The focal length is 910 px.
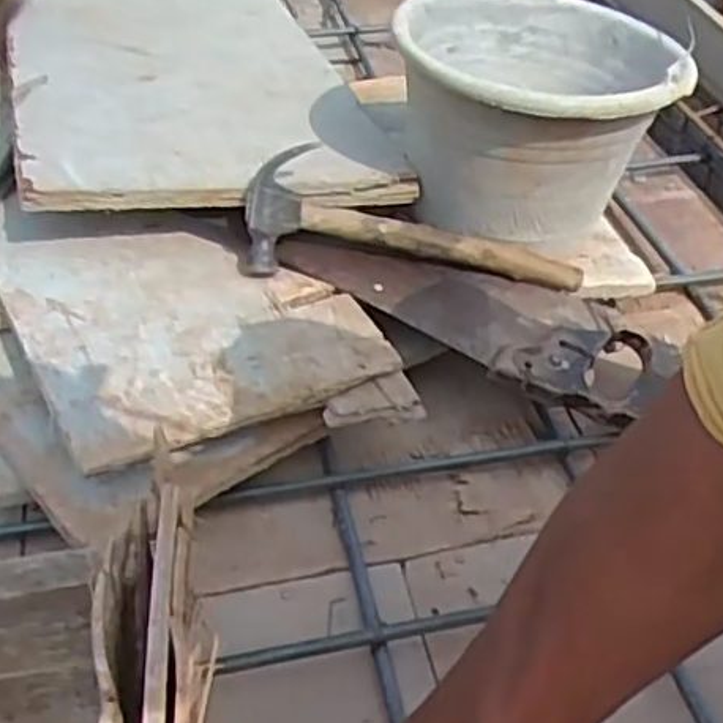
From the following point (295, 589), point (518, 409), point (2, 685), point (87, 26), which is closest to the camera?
point (2, 685)

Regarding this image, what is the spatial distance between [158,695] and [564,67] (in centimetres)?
70.5

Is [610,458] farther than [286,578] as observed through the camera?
No

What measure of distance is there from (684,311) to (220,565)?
18.93 inches

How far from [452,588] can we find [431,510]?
6.2cm

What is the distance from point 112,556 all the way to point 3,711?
0.27 m

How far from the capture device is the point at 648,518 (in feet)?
1.00

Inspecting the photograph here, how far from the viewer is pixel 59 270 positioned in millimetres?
667

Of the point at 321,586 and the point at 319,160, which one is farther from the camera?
the point at 319,160

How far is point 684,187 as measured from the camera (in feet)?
3.29

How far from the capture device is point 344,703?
53.7cm

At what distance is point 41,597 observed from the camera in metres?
0.47

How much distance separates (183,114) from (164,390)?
0.959 feet

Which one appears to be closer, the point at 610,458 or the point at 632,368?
the point at 610,458

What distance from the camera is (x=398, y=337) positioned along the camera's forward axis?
711mm

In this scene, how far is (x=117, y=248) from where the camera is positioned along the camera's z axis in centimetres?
69.8

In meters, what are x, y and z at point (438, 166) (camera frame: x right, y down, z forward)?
(0.059, -0.149, 0.694)

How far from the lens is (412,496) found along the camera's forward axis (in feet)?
2.13

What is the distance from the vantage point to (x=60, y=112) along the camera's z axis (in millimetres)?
745

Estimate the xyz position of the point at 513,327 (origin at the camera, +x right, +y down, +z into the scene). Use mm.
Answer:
(117, -26, 697)

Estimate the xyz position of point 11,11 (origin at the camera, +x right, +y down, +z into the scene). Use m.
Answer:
(-0.360, -0.360, 0.935)

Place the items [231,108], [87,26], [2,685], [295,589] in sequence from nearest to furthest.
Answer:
[2,685]
[295,589]
[231,108]
[87,26]

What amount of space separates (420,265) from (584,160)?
147 mm
